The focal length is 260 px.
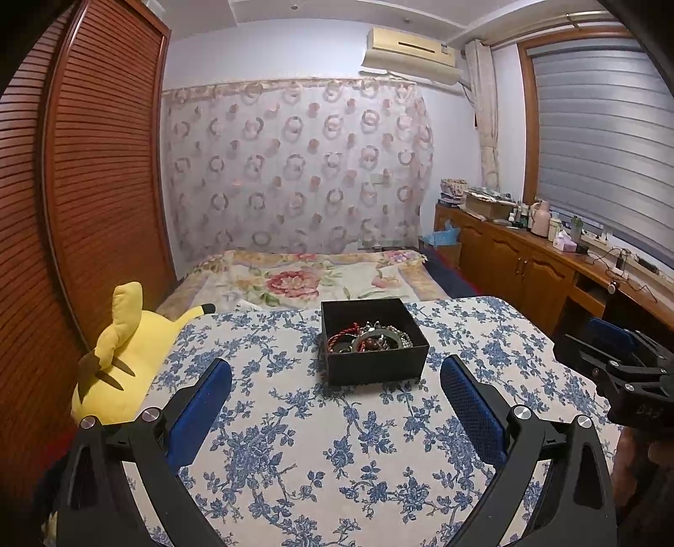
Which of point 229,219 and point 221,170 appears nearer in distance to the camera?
point 221,170

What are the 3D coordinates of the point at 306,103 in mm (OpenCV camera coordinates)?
(-245, -1491, 1715)

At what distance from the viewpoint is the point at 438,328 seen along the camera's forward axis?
433 mm

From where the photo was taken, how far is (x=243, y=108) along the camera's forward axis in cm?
163.4

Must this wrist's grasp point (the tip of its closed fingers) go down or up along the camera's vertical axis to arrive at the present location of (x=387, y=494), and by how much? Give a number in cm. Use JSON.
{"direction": "down", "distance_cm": 16.2}

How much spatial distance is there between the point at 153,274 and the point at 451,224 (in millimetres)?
2190

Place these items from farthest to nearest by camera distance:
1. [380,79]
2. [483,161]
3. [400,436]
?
[483,161]
[380,79]
[400,436]

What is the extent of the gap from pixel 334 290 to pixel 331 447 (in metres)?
0.958

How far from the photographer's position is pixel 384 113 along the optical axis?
1.826 metres

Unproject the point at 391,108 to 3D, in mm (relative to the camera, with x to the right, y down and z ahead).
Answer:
(472, -1533, 1810)

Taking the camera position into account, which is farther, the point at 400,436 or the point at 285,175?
the point at 285,175

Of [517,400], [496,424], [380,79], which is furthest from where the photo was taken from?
[380,79]

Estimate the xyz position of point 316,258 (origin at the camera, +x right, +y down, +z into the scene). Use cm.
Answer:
(-11.7, -16.5, 150.7)

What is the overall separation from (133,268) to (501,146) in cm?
270.1

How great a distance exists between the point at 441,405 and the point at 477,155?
262.7cm

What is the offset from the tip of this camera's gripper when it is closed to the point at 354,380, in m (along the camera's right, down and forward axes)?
(0.024, 0.086, 0.186)

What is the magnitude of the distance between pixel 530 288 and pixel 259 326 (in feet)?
5.043

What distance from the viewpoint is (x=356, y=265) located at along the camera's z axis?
4.723 feet

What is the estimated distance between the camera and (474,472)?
0.189m

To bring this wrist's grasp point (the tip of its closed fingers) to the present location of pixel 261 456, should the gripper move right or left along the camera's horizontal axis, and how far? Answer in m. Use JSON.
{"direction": "left", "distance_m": 0.078}

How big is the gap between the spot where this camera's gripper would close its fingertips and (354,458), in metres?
0.170

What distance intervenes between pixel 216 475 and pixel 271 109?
224.6 centimetres

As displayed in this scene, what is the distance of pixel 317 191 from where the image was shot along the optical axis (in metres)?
2.053

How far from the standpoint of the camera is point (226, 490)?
17.6 cm

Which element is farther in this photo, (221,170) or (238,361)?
(221,170)

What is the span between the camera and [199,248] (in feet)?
6.759

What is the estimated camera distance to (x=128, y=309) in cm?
45.6
